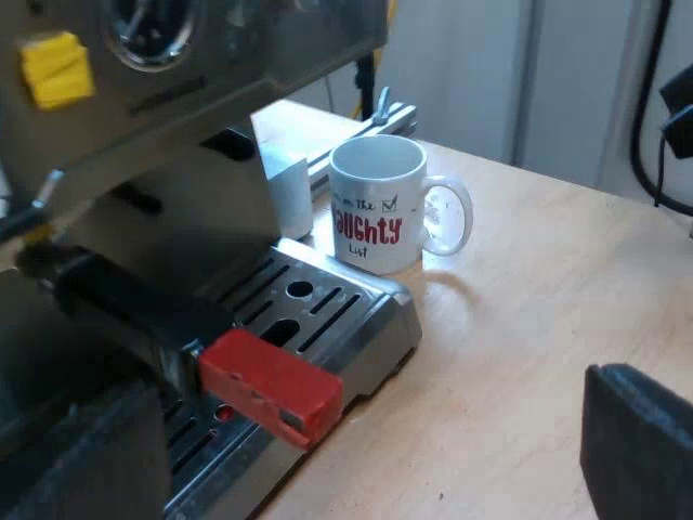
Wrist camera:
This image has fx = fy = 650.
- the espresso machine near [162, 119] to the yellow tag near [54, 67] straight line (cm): 5.2
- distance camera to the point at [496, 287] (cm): 54.9
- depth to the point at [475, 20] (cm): 121.6
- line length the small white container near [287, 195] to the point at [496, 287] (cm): 19.5
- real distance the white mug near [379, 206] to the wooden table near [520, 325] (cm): 14.4
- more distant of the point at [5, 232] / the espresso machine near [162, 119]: espresso machine near [162, 119]
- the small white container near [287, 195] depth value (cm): 56.9
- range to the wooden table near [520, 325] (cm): 50.9
